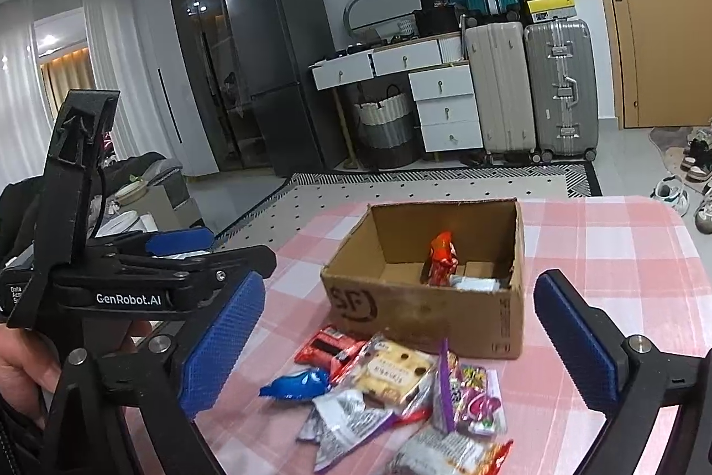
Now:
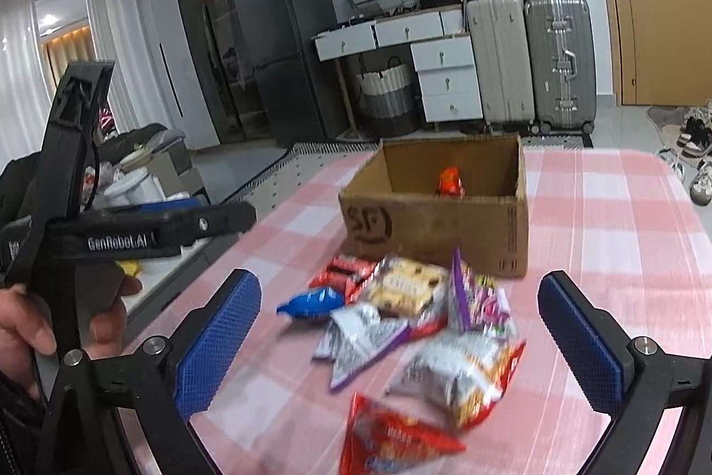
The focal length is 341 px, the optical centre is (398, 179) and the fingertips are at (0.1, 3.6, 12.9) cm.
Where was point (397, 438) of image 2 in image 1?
out of view
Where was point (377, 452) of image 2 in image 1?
out of view
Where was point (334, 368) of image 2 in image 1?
[317, 452]
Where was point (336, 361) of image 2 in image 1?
[320, 447]
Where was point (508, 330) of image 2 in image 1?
[497, 421]
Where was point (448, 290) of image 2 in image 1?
[434, 383]
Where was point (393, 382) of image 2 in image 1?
[376, 474]
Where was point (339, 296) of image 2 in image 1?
[323, 377]
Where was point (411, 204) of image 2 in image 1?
[395, 289]
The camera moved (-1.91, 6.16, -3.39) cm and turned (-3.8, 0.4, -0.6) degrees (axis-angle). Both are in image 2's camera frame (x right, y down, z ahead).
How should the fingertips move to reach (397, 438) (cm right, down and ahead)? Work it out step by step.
In image 1: out of view, so can't triangulate
Estimated depth ≈ 20.7 cm
Right of the camera ≈ -0.1 cm
Down from the camera ≈ 20.1 cm
Offset = (right, down, depth) - fingertips = (-0.1, 20.1, 20.7) - (0.1, 3.6, 12.9) = (-0.2, 16.5, 7.8) cm
Is that point where the fingertips would close? no
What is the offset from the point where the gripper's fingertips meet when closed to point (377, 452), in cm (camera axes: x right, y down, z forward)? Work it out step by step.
In image 1: out of view, so can't triangulate
Estimated depth ≈ 20.7 cm
Right of the camera ≈ -1.7 cm
Down from the camera ≈ 21.9 cm
Offset = (right, down, depth) - fingertips = (-1.7, 21.9, 20.7) - (0.1, 3.6, 12.9) = (-1.8, 18.3, 7.8) cm
Is that point where the fingertips would close? no
